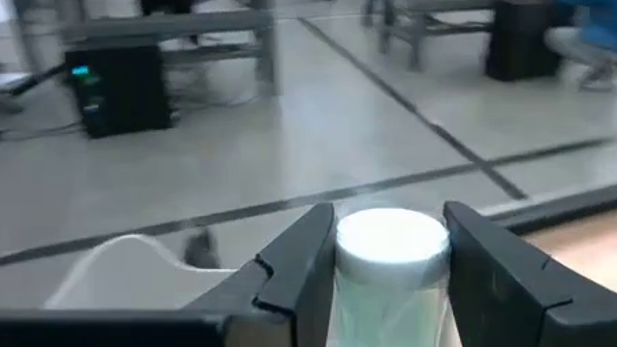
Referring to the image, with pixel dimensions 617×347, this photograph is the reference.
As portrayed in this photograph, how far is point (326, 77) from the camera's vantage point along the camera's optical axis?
331.3 centimetres

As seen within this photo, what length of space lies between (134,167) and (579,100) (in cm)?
272.5

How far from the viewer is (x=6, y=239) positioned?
1.857 m

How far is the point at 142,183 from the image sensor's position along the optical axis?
2151mm

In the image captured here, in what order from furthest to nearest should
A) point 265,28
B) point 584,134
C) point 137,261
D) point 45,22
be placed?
point 45,22
point 265,28
point 584,134
point 137,261

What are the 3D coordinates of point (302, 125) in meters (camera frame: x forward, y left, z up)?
(2.612, 0.029, 0.287)

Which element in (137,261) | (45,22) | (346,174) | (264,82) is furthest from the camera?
(45,22)

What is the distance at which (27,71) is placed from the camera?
3.152 metres

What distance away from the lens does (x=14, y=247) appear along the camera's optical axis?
180.2cm

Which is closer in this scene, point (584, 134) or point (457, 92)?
point (584, 134)

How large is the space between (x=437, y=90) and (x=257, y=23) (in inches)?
50.89

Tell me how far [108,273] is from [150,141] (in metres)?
2.401

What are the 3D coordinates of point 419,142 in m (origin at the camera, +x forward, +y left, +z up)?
(2.343, -0.605, 0.166)

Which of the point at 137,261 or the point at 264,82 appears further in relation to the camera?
the point at 264,82

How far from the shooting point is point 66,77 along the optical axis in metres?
2.388

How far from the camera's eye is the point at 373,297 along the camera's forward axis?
9.4cm

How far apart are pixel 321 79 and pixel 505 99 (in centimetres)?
132.0

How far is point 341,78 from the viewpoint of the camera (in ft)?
10.833

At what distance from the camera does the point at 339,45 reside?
13.202 feet

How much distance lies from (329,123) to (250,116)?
509 millimetres

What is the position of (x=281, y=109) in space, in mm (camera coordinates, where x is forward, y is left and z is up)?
(2832, 161, 406)

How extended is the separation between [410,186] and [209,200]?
2.934 feet

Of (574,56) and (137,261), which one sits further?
(574,56)
